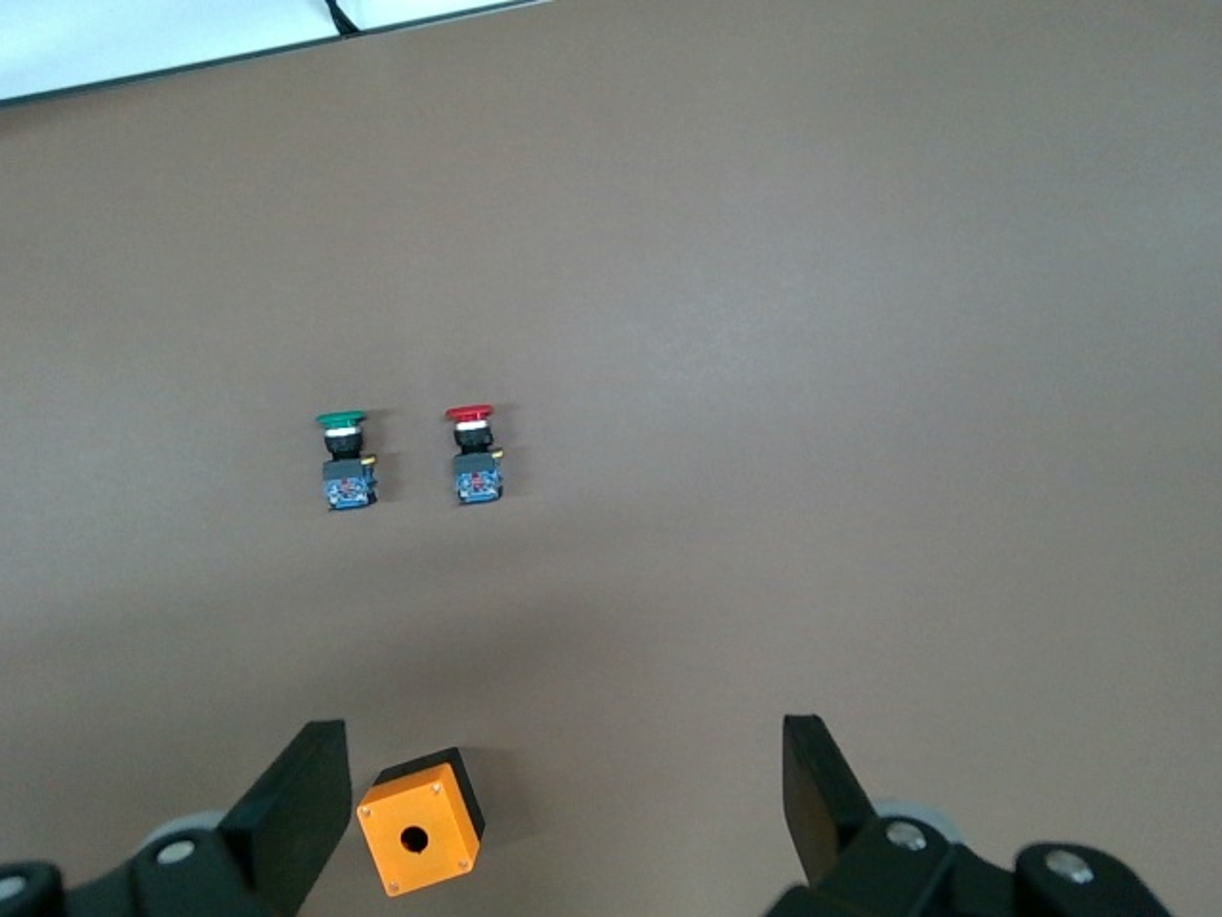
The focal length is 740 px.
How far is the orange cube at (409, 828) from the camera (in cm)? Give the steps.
Physical span ≈ 8.7 cm
Endpoints: (367, 844), (474, 805)
Span in pixels = √((474 − 367)² + (844 − 805)²) = 114 px
Depth = focal length × physical span / span in pixels = 740 × 8.7 / 114 = 56.5 cm
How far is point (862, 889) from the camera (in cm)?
9.2
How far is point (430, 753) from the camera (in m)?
0.636
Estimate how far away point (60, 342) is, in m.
0.614
